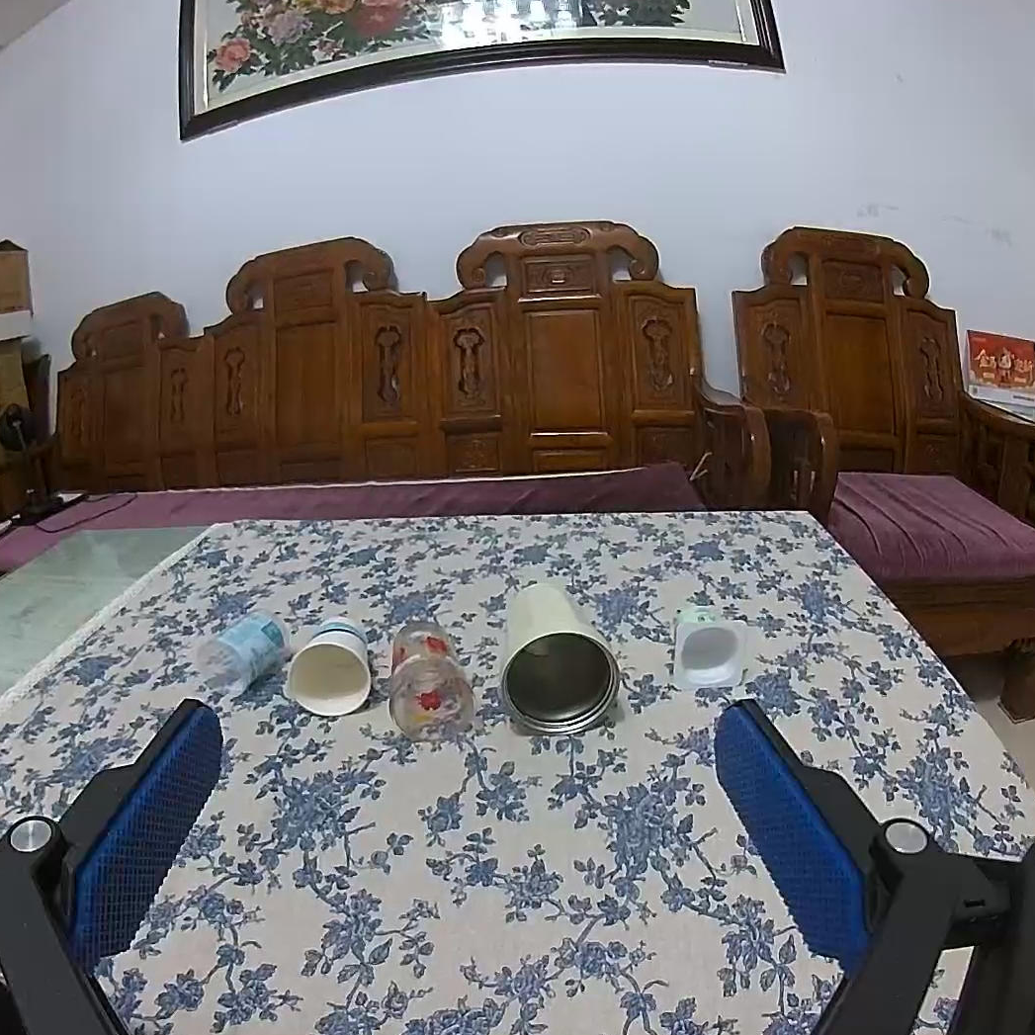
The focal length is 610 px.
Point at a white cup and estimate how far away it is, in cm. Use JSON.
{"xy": [331, 672], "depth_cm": 50.2}
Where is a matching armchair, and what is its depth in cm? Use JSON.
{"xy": [952, 498], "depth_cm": 107.4}
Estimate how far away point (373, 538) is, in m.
0.888
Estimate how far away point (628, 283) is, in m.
1.431
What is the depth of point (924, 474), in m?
1.270
